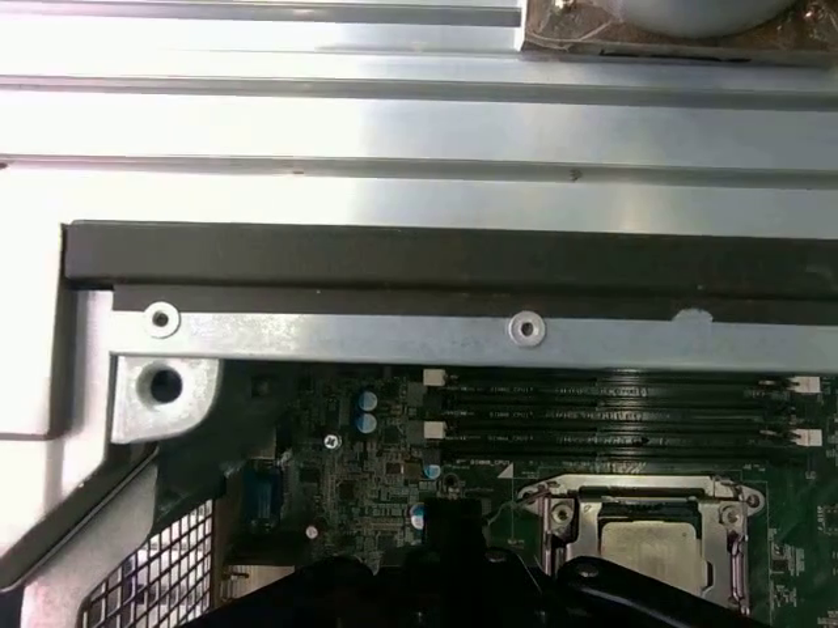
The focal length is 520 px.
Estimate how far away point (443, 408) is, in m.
0.211
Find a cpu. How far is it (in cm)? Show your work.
Location: (652, 535)
Edges: (604, 525), (703, 563)
Apparent size = √((703 - 604)² + (563 - 525)²) = 106 px
Physical size ≈ 4.3 cm
Distance from the camera = focal length × physical size / apparent size = 520 × 4.3 / 106 = 21.1 cm
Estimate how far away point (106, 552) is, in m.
0.084
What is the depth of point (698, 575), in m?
0.206
